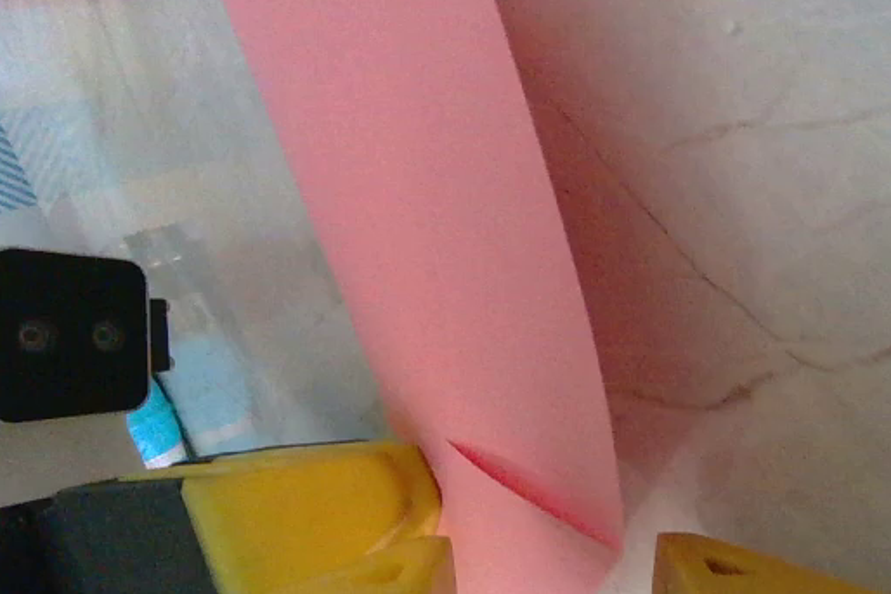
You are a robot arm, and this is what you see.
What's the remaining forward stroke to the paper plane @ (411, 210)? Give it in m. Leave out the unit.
0.05
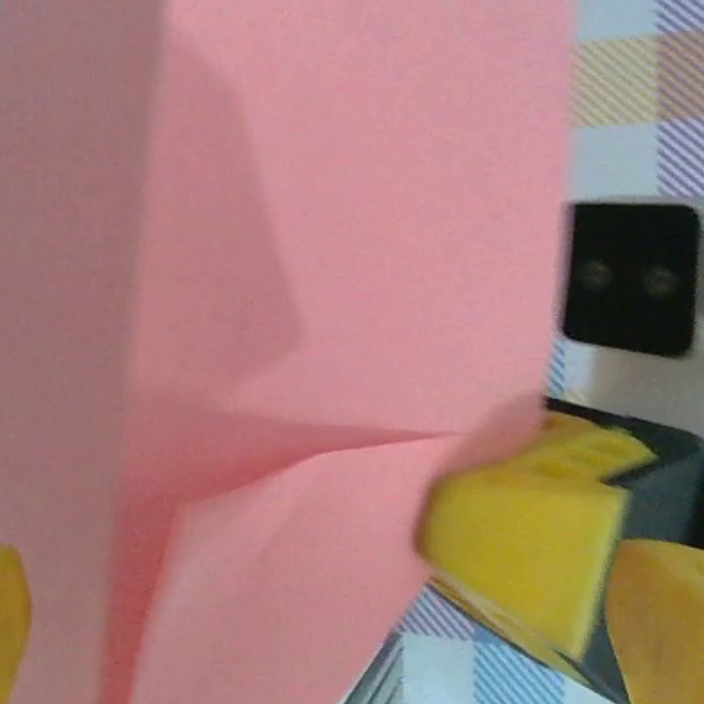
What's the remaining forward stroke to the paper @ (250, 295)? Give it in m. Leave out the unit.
0.04
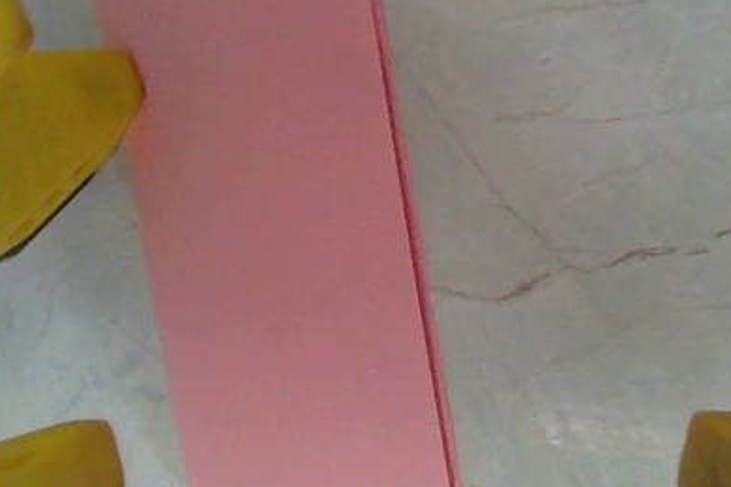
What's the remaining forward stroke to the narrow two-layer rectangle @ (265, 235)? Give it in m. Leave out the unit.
0.08
